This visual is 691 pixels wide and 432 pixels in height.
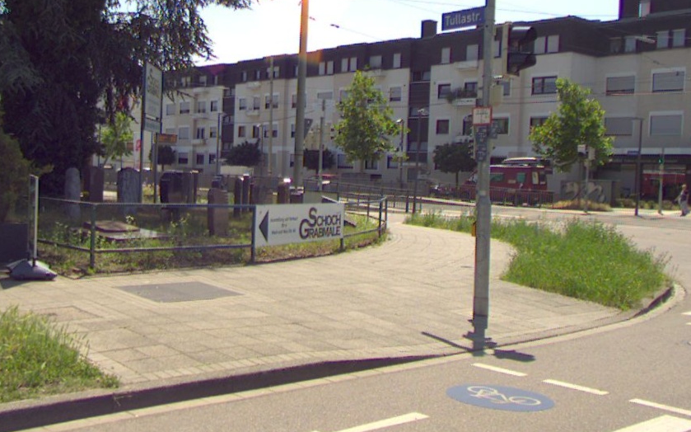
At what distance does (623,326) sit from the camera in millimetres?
10119

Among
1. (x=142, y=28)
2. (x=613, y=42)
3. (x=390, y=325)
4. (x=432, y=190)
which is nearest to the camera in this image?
(x=390, y=325)

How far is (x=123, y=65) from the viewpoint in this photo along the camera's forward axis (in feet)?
63.4

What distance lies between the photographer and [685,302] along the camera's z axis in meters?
12.6

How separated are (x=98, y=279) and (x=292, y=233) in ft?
13.4

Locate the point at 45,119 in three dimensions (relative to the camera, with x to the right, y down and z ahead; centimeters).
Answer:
(-698, -217, 1817)

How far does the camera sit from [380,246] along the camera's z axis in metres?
15.8

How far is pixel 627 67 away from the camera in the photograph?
6163 centimetres

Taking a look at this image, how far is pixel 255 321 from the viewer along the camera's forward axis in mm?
7863

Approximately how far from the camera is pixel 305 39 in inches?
1100

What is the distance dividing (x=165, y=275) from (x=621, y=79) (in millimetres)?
57161

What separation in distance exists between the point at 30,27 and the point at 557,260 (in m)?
12.2

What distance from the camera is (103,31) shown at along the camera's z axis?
63.4ft

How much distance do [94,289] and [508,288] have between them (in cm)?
571

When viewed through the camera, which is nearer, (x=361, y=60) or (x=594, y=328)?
(x=594, y=328)

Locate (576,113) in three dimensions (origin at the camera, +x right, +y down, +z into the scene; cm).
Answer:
(1275, -565, 5011)

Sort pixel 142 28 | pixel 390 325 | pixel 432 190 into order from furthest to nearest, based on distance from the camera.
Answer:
1. pixel 432 190
2. pixel 142 28
3. pixel 390 325

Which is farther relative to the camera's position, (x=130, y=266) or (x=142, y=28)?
(x=142, y=28)

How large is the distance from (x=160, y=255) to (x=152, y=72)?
10.3 metres

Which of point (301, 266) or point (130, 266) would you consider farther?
point (301, 266)

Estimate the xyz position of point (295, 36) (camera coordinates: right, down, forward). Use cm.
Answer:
(-174, -578, 2752)

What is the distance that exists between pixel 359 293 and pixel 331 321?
188 cm

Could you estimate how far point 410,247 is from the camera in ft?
52.9
